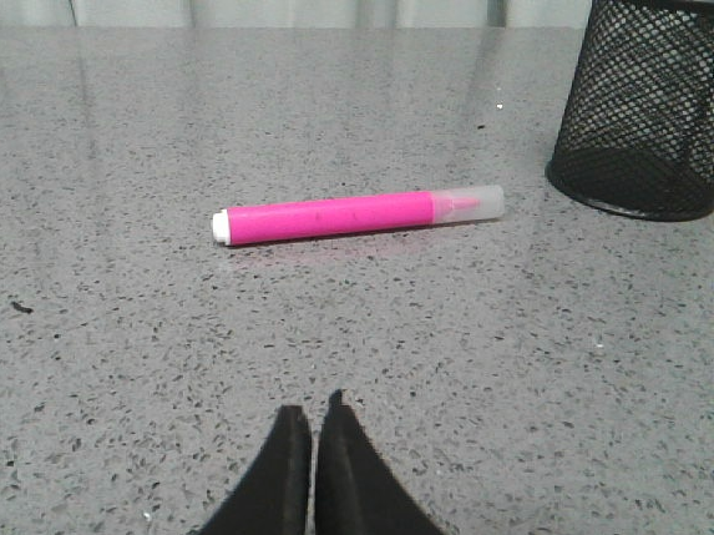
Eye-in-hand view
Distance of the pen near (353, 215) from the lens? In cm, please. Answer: 26.5 cm
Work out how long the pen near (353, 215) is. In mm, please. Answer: 135 mm
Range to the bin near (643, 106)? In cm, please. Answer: 26.2 cm
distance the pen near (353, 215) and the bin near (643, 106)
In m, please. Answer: 0.130 m
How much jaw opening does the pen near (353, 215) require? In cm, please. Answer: 1.6 cm
